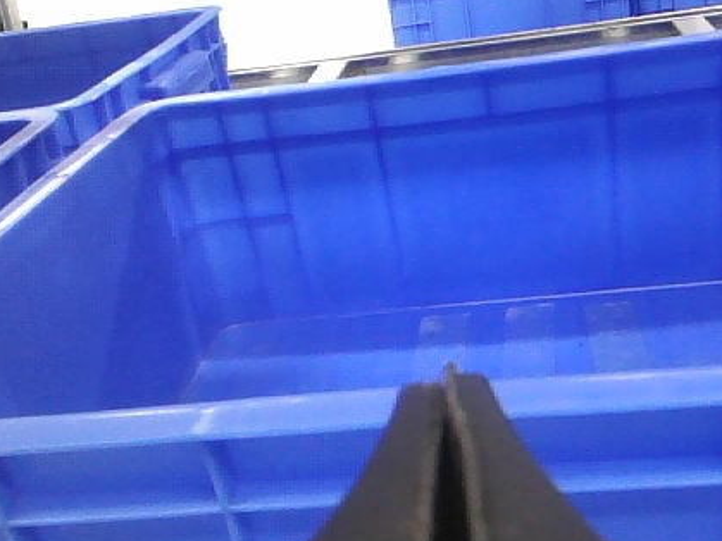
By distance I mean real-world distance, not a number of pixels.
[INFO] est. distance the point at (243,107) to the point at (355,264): 12 cm
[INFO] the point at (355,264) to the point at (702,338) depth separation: 7 cm
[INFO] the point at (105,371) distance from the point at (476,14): 123 cm
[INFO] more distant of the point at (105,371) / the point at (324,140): the point at (324,140)
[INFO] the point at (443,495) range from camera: 9 cm
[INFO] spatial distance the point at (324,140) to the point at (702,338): 25 cm
